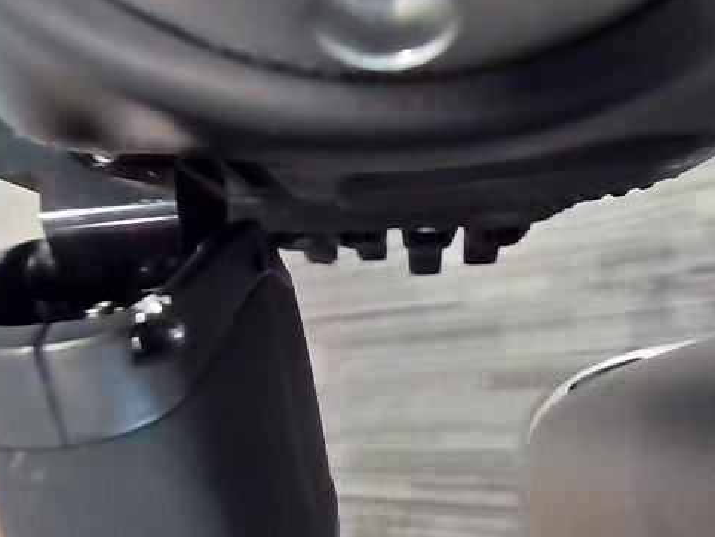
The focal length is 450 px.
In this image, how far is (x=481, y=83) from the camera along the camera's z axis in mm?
54

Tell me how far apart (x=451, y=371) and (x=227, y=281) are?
0.588 metres

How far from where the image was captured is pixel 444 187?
0.069 metres

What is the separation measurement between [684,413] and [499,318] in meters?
0.411

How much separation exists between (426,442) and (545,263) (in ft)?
0.950

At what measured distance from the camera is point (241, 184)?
2.64 inches

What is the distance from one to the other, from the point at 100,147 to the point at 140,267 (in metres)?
0.016

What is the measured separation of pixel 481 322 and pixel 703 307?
249 mm

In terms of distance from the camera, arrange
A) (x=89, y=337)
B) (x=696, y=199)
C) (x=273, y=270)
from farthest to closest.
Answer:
(x=696, y=199) → (x=273, y=270) → (x=89, y=337)

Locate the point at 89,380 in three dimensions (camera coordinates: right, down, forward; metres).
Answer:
(-0.028, 0.012, 0.046)

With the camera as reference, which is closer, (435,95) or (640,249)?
(435,95)

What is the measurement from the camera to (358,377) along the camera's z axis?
66.4 cm

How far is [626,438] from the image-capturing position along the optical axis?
201mm

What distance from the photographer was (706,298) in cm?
52.2

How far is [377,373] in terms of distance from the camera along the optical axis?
653 mm

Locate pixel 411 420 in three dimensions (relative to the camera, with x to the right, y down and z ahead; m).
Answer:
(0.076, 0.214, 0.622)

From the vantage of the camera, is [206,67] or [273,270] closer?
[206,67]

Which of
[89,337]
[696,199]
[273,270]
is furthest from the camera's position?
[696,199]

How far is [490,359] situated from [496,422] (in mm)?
80

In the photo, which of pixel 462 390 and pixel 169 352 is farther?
pixel 462 390

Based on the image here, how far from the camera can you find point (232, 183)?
0.066 meters

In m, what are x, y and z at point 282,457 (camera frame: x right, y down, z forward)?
(-0.011, 0.029, 0.066)

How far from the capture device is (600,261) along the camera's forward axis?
0.568 m
